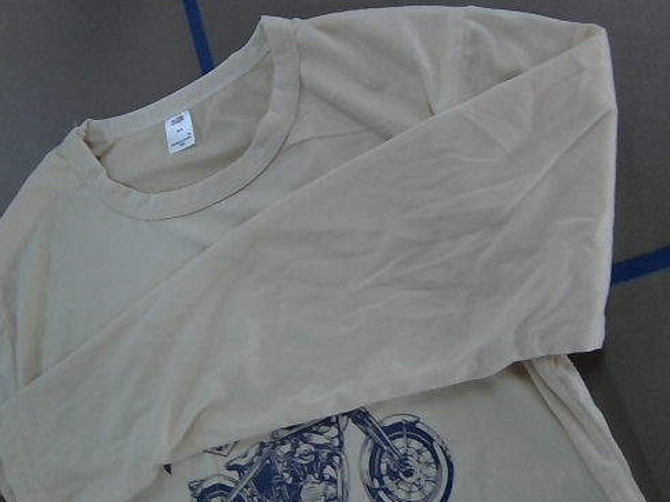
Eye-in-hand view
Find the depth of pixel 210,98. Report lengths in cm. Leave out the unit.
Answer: 42.0
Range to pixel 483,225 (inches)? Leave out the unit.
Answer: 12.9
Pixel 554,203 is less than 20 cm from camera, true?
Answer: No.
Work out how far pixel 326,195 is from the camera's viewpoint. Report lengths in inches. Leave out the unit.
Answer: 14.6
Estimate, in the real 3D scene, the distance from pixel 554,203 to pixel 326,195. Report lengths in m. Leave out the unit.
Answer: 0.129
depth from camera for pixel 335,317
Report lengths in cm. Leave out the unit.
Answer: 36.5
